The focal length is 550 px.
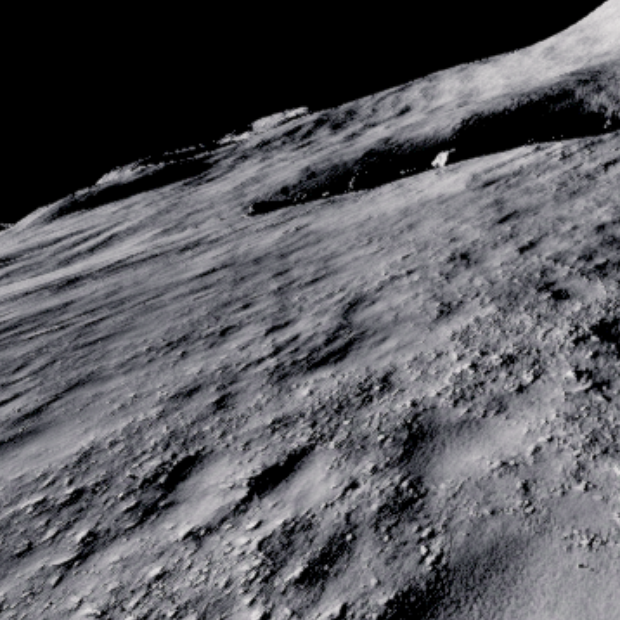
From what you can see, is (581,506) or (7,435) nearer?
(581,506)

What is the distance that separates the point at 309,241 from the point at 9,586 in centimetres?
1174

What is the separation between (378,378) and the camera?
19.1ft

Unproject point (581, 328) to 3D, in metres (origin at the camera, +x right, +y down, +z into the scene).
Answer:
(2.72, 0.17, 5.40)

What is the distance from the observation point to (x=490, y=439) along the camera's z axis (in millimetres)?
4158

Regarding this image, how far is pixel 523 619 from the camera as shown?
2.76m

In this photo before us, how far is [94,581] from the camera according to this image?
415 cm

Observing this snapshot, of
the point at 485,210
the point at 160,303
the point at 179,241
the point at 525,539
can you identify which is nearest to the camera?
the point at 525,539

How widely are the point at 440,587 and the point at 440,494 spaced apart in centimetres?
75

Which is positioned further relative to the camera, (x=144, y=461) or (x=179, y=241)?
(x=179, y=241)

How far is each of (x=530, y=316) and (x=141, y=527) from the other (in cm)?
431

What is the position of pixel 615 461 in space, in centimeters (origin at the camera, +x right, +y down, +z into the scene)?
(195, 95, 352)

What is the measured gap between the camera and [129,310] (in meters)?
12.9

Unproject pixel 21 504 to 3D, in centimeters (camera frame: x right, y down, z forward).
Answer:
(-255, 169, 555)

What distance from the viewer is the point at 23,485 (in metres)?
5.91

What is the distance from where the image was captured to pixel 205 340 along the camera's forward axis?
9030 millimetres

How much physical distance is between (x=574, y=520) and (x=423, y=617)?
3.32 feet

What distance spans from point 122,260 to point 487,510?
2303cm

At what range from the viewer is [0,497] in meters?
5.80

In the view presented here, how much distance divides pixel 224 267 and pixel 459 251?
7.49 metres

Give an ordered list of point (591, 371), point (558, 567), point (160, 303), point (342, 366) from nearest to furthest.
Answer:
point (558, 567) → point (591, 371) → point (342, 366) → point (160, 303)

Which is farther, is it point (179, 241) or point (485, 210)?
point (179, 241)

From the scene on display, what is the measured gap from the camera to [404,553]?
11.2 ft
